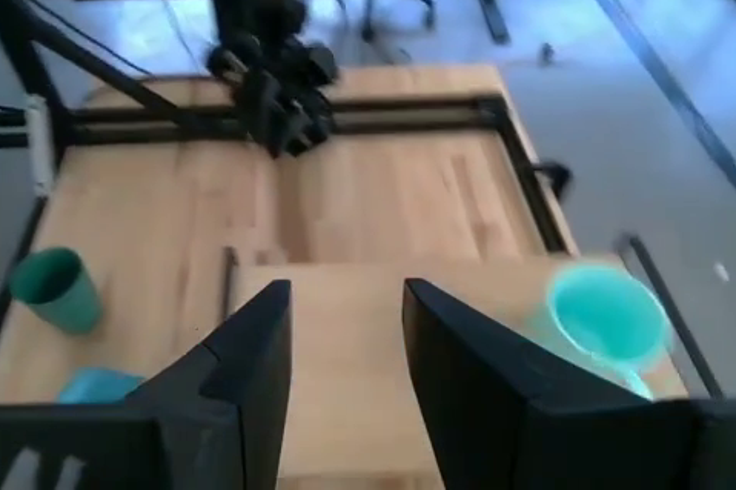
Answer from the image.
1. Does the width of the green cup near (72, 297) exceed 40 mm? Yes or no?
yes
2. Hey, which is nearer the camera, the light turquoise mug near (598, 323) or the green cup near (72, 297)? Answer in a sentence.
The light turquoise mug sits closer.
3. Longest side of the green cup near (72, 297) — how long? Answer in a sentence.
I'd say 108 mm.
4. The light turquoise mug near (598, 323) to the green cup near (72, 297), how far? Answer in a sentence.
I'd say 527 mm.
